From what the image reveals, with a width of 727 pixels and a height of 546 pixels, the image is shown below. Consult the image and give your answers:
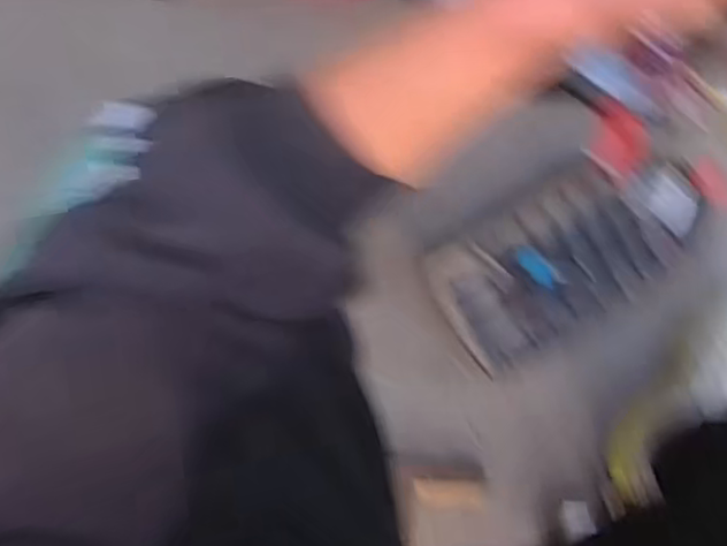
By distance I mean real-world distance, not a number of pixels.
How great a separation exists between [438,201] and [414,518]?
1.133 feet

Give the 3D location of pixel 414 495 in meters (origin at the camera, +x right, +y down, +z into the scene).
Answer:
(0.063, 0.242, 0.894)

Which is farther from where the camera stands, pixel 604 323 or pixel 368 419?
pixel 604 323

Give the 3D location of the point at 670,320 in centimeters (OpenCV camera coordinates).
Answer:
(34.9, 5.6, 85.9)

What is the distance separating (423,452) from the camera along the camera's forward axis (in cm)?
90.1

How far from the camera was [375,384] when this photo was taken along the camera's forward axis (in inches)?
34.57

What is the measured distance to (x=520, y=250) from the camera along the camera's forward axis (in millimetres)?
874

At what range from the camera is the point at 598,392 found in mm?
930

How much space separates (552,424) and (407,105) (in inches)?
25.75

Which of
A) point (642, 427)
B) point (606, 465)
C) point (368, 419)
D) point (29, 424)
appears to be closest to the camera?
point (29, 424)

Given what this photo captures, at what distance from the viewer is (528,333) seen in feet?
2.921

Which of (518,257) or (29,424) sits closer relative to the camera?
(29,424)

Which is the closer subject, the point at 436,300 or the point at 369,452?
the point at 369,452

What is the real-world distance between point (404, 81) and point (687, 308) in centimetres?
62.3

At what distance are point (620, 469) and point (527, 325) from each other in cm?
19.4

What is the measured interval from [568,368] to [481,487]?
167 mm

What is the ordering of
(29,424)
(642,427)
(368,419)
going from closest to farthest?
1. (29,424)
2. (368,419)
3. (642,427)

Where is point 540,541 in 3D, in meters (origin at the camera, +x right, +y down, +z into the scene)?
(0.210, 0.312, 0.924)

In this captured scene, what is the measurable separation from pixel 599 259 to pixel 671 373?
149 mm

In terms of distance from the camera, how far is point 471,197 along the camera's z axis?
863 mm

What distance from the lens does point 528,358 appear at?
89.7cm

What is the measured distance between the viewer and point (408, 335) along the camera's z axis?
2.888 ft

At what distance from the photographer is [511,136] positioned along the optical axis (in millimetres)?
842
